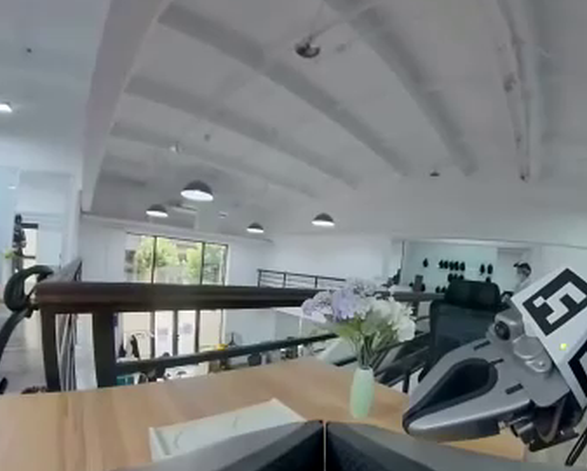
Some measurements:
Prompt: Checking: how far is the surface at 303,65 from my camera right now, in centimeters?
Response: ~314.9 centimeters.

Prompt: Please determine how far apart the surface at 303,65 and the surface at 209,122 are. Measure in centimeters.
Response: ~180.3 centimeters.

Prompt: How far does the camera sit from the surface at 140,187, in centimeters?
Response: ~633.0 centimeters.

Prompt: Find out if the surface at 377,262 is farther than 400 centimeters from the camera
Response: Yep.

